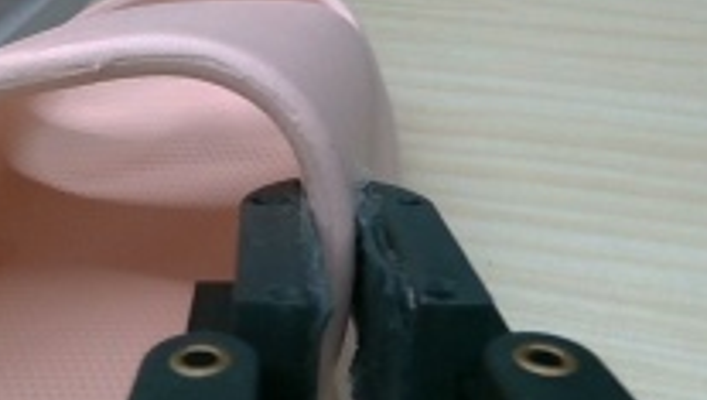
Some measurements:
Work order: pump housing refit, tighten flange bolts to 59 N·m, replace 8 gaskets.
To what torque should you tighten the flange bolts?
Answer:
The flange bolts should be tightened to 59 N·m.
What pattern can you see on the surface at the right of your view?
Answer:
It has pale, wood-grain-like streaks running across it.
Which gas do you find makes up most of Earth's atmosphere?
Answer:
Nitrogen
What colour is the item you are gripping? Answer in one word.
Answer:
Pink
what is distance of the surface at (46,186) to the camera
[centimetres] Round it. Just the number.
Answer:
18
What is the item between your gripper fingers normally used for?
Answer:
Wearing on a foot
